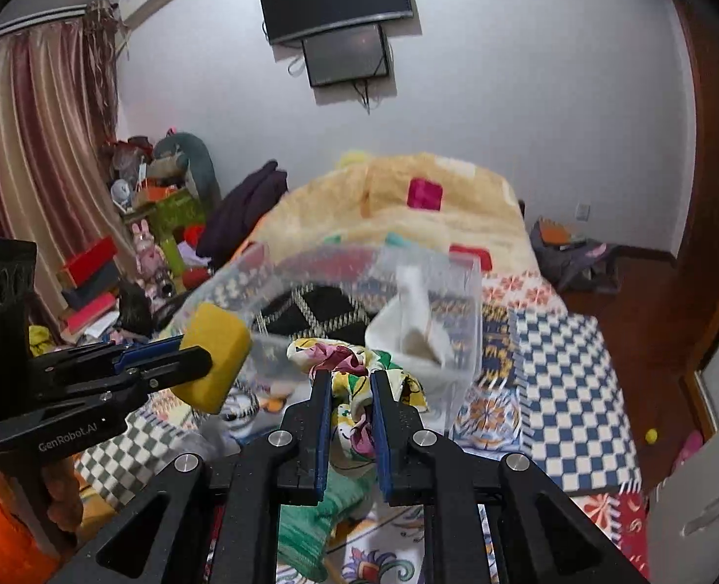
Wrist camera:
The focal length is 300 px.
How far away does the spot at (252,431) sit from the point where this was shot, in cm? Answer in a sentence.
Seen from the camera, the spot at (252,431) lies at a depth of 22.6 cm.
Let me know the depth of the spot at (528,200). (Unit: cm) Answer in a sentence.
The depth of the spot at (528,200) is 141.0 cm.
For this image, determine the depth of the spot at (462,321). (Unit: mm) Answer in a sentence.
From the viewpoint of this photo, the spot at (462,321) is 317 mm away.
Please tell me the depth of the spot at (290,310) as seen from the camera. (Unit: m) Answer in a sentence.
In this image, the depth of the spot at (290,310) is roughly 0.293 m.
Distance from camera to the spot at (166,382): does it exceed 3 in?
yep
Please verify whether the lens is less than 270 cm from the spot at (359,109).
yep
